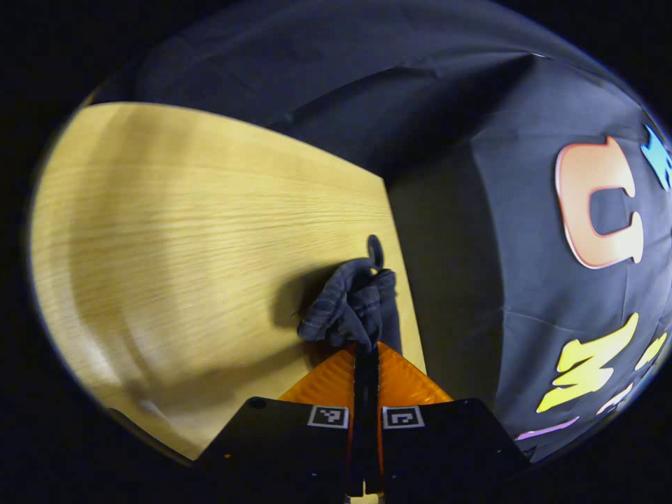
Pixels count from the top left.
Q: Which one is closer to the lens, pixel column 249, row 327 or pixel column 368, row 403, in this image?
A: pixel column 368, row 403
Q: Could you estimate how far pixel column 362, row 308 is from the camera in centimeters? Just the number.
A: 15.0
Q: Depth of pixel column 378, row 164 from the viewer in centimeters? Just the number.
A: 40.1
